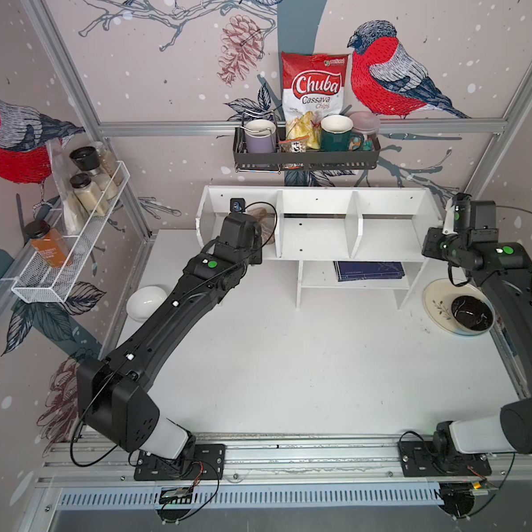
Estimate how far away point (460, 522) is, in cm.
67.3
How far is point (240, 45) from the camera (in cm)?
82.2
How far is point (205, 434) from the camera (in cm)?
80.4
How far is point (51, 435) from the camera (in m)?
0.771
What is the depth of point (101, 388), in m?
0.462
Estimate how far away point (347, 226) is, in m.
0.881
